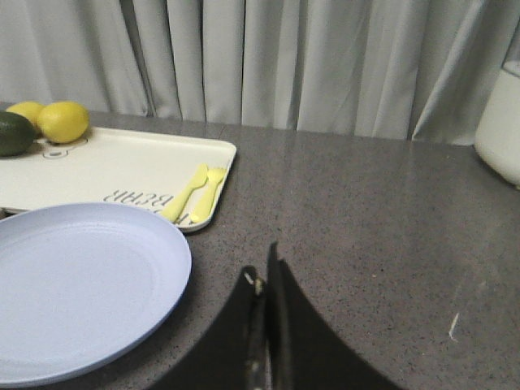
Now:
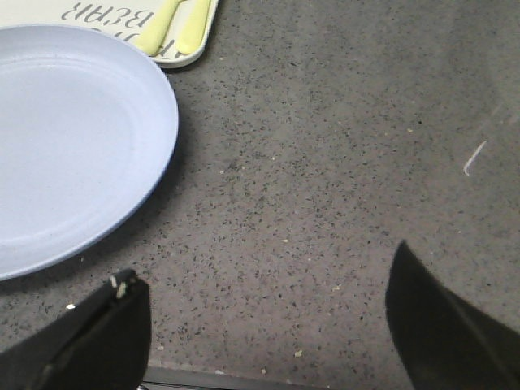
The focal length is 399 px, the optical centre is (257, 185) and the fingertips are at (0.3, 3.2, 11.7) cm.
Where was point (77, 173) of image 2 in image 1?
[107, 307]
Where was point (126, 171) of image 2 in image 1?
[146, 305]
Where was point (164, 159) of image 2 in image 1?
[176, 295]
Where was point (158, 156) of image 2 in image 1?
[172, 293]
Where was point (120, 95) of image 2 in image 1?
[145, 251]
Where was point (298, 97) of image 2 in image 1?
[284, 252]
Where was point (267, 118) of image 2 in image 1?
[260, 266]
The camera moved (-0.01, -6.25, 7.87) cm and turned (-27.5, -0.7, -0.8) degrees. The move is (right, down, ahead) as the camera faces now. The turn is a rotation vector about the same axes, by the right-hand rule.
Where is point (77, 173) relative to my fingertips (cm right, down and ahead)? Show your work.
Same point in image 1: (107, 307)
Lens distortion: small
With the camera's turn undone = (107, 307) rotated by (27.5, 0.7, 0.8) degrees = (116, 109)
Disparity in y = 109 − 173 = -64 px
Pixels from centre = 109 − 185 = -76 px
Depth = (focal length × move down − pixels from centre × move ahead) ÷ disparity = (399 × (-6.25) − (-76) × 7.87) ÷ (-64) = (-2493.75 − (-598.12)) ÷ (-64) = -1895.63 ÷ (-64) = 29.6 cm
Right of the camera = (x − centre x) × depth ÷ focal length = (77 − 257) × 29.6 ÷ 399 = -13.4 cm
Down from the camera = (y − centre y) × depth ÷ focal length = (173 − 185) × 29.6 ÷ 399 = -0.9 cm
From the fingertips = (right, down, depth) − fingertips = (-13.4, -0.9, 29.6) − (0.3, 3.2, 11.7) = (-13.7, -4.1, 17.9) cm
Would closing now pinch that exact spot? no
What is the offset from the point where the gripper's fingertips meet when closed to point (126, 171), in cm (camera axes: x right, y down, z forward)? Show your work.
Same point in image 1: (146, 305)
Lens distortion: small
With the camera's turn undone = (146, 305) rotated by (27.5, 0.7, 0.8) degrees = (154, 108)
Disparity in y = 108 − 171 = -63 px
Pixels from centre = 108 − 185 = -77 px
Depth = (focal length × move down − pixels from centre × move ahead) ÷ disparity = (399 × (-6.25) − (-77) × 7.87) ÷ (-63) = (-2493.75 − (-605.99)) ÷ (-63) = -1887.76 ÷ (-63) = 30.0 cm
Right of the camera = (x − centre x) × depth ÷ focal length = (126 − 257) × 30.0 ÷ 399 = -9.8 cm
Down from the camera = (y − centre y) × depth ÷ focal length = (171 − 185) × 30.0 ÷ 399 = -1.1 cm
From the fingertips = (right, down, depth) − fingertips = (-9.8, -1.1, 30.0) − (0.3, 3.2, 11.7) = (-10.1, -4.3, 18.3) cm
Would closing now pinch that exact spot? no
